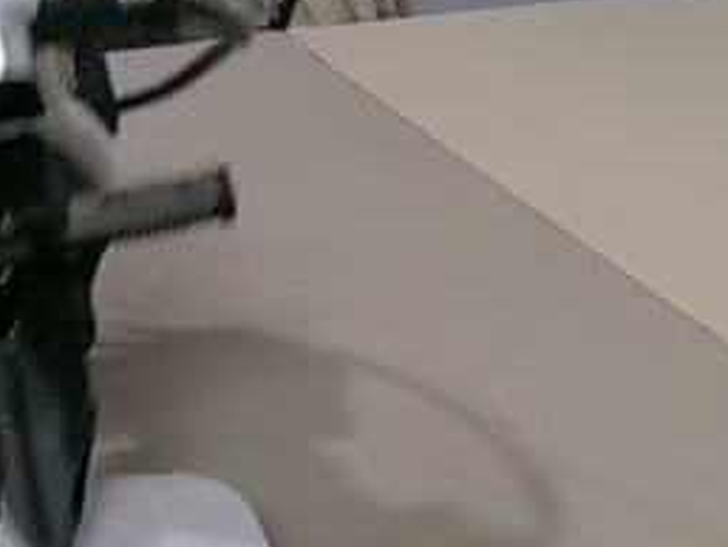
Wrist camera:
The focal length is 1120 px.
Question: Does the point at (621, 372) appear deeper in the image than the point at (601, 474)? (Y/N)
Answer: Y

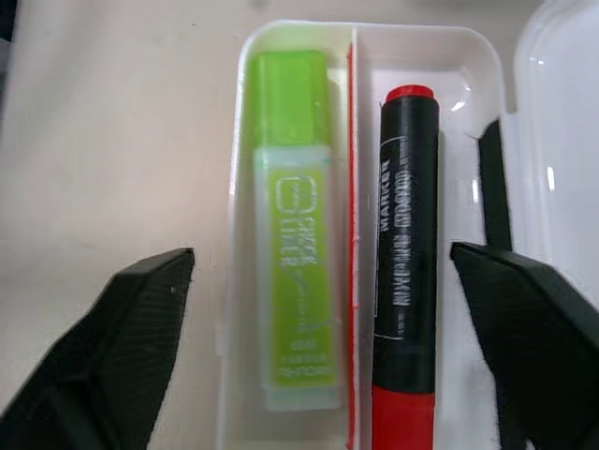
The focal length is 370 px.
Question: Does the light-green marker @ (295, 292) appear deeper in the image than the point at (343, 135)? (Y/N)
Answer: N

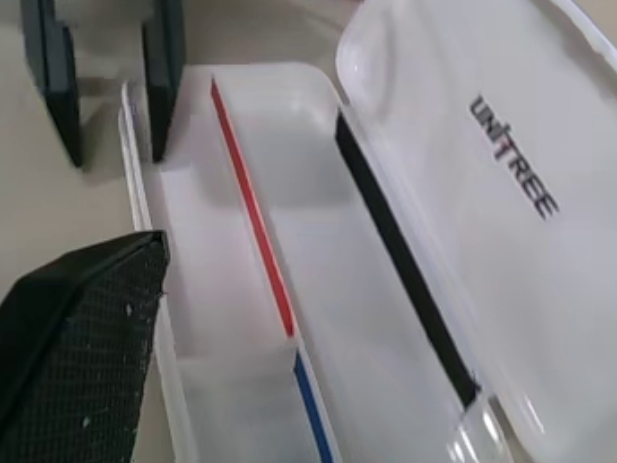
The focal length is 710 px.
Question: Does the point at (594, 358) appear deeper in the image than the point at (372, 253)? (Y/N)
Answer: N

